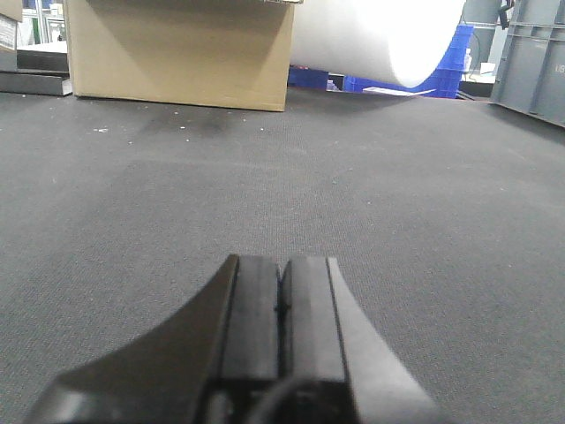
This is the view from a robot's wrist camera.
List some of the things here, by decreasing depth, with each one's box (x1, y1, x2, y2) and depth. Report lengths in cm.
1. blue plastic crate: [343, 26, 474, 98]; 152.4 cm
2. blue plastic crate: [288, 67, 328, 90]; 129.0 cm
3. gray plastic crate: [491, 24, 565, 126]; 110.3 cm
4. white plastic roll: [291, 0, 465, 87]; 102.2 cm
5. brown cardboard box: [65, 0, 294, 110]; 89.2 cm

